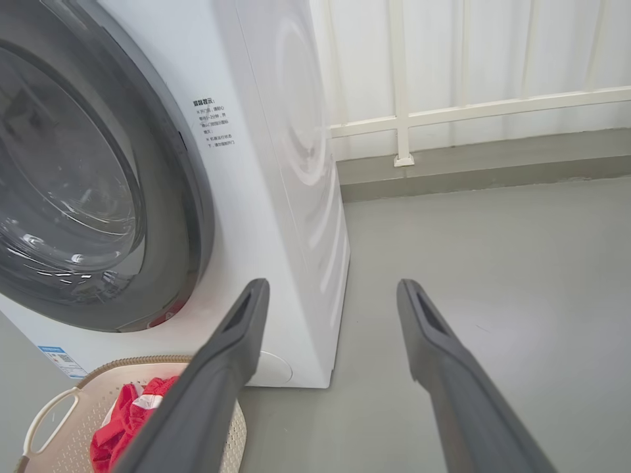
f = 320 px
The spot at column 462, row 47 vs the spot at column 89, row 37: is the first one nearer the camera? nope
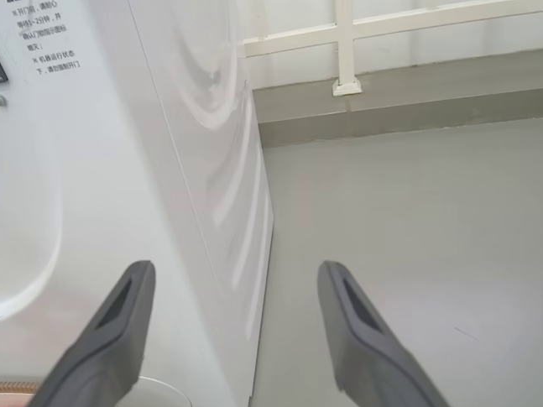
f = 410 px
The spot at column 486, row 233 vs the spot at column 328, row 12: is the first one nearer the camera? yep
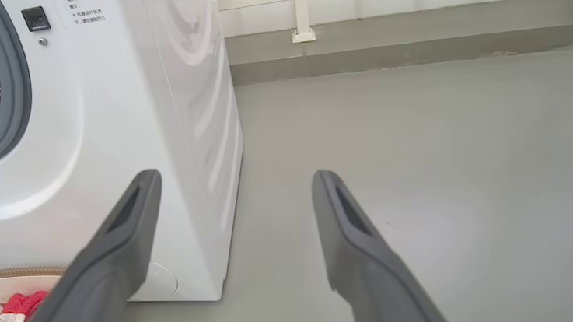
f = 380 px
The spot at column 16, row 207 vs the spot at column 283, row 239: is the first one nearer the camera? yep
